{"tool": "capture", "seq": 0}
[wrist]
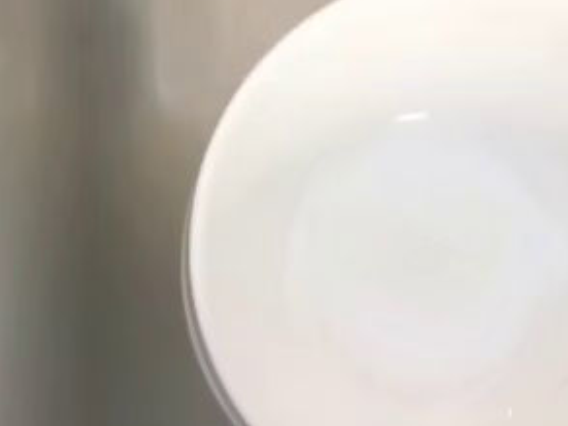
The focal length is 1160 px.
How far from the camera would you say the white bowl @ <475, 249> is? 340 mm, roughly.
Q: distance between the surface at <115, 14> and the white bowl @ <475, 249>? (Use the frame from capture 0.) It's about 154 mm.
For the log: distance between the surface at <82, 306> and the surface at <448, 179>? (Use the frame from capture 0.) They're about 123 mm apart.
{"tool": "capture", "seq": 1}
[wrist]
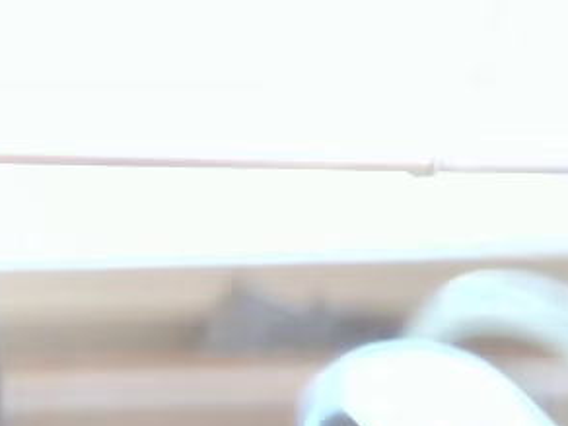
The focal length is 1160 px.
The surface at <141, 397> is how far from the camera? It's roughly 377 mm from the lens.
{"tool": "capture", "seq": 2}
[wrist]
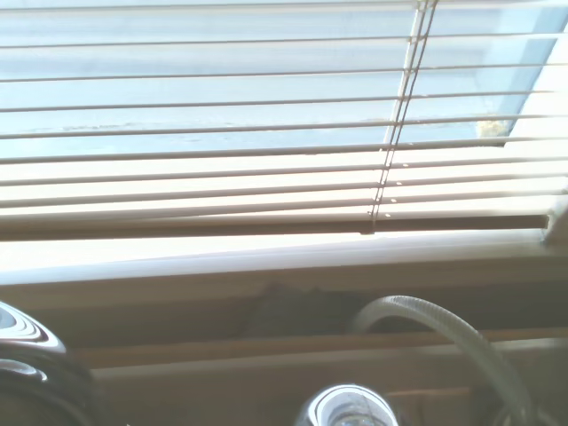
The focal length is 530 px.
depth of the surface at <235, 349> I'd estimate 320 mm.
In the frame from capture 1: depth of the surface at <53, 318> Around 444 mm.
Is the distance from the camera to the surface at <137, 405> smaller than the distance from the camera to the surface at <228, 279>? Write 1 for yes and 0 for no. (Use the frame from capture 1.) 1
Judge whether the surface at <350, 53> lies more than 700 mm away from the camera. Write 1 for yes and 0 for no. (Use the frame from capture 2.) 0
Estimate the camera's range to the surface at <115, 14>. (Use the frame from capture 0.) About 405 mm.
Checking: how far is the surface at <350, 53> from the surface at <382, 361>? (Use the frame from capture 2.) It comes to 197 mm.
